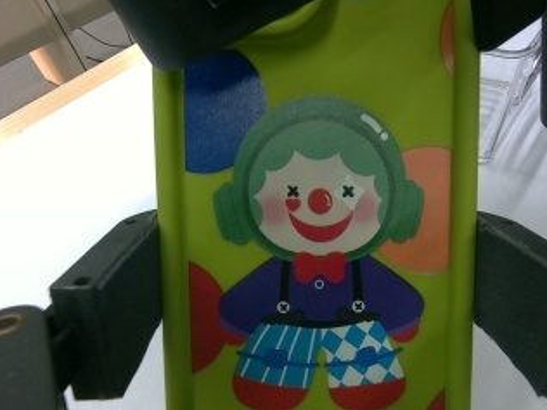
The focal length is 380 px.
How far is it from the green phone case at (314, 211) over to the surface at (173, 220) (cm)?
3.0 cm
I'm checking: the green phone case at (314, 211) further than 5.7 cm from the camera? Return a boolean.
true
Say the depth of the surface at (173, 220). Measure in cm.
8.0 cm
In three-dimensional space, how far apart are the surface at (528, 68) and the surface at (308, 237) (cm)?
19.7 cm
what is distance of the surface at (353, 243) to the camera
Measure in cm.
8.1 cm
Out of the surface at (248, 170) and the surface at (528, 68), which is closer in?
the surface at (248, 170)
